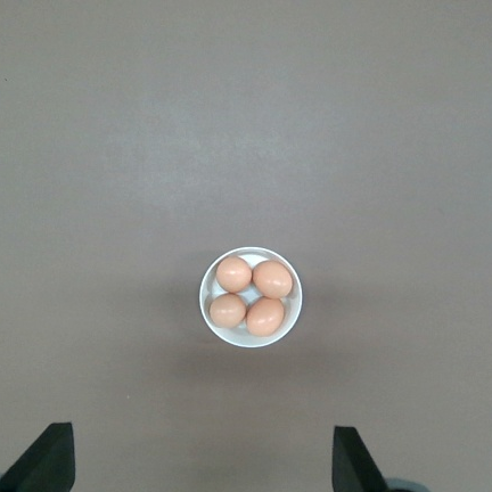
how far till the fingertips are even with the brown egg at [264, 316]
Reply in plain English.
Around 0.351 m forward.

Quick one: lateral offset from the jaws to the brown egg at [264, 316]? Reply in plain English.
Maybe 0.047 m right.

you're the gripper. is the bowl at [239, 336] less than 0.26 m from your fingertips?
No.

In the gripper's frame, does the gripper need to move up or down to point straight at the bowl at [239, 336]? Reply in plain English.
It's down.

